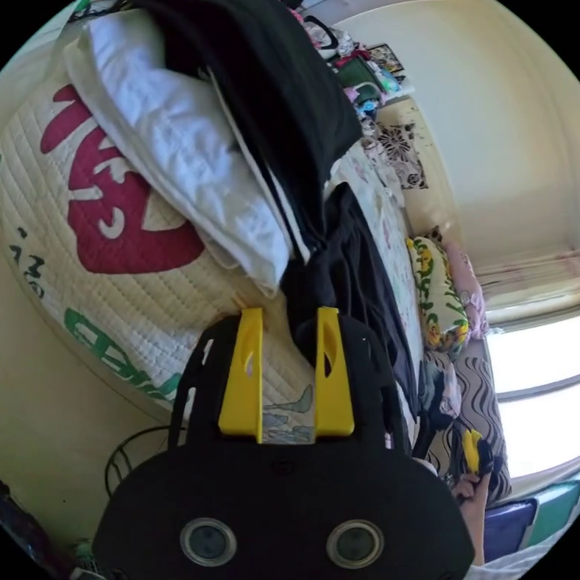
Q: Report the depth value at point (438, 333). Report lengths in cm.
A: 108.4 centimetres
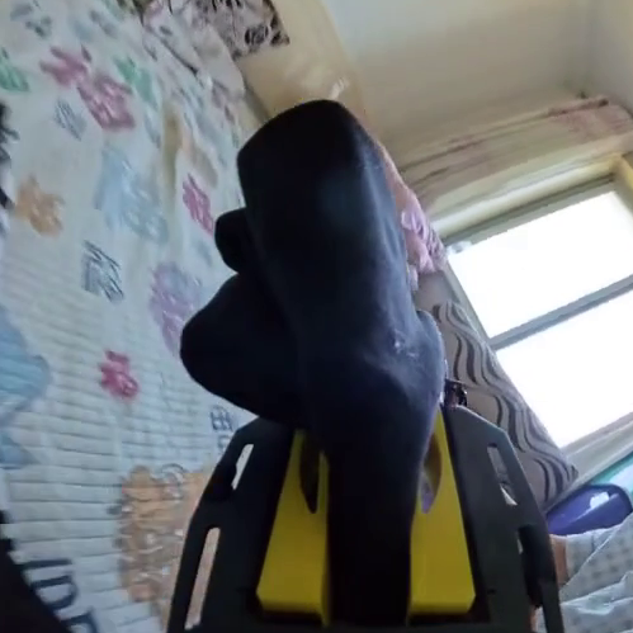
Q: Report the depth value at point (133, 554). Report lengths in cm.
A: 20.7 centimetres
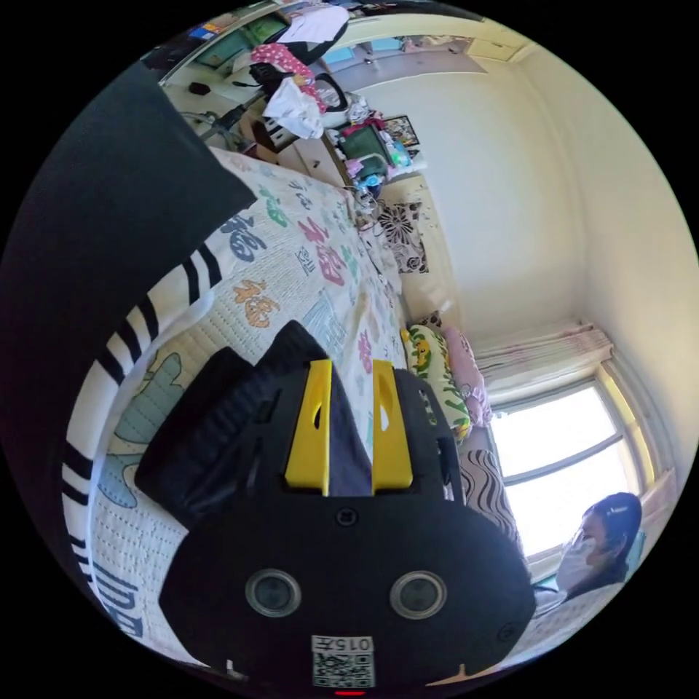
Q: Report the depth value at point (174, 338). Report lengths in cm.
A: 12.9 centimetres
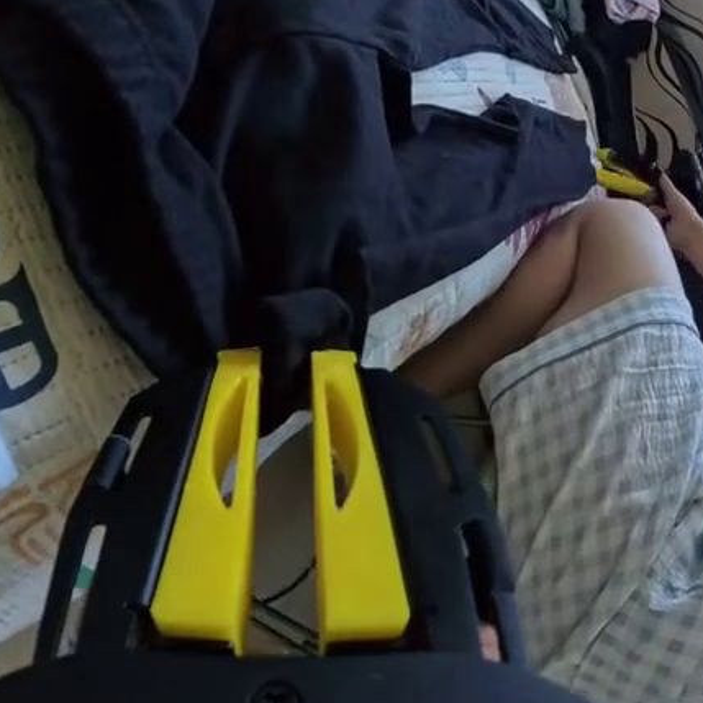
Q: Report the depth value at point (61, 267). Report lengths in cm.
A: 13.7 centimetres
